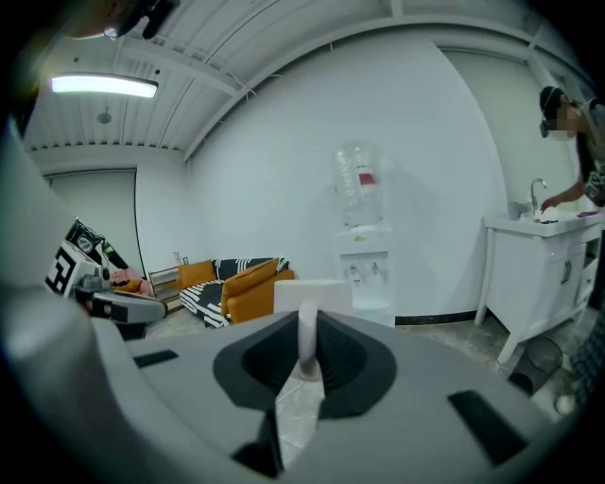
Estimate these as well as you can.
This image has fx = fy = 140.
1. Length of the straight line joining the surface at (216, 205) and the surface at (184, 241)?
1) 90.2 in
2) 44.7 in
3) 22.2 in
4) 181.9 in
2)
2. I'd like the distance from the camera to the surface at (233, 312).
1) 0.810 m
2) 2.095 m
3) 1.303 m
1)
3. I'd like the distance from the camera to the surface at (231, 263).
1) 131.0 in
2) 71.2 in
2)
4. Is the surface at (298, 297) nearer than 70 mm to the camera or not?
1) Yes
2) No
2)
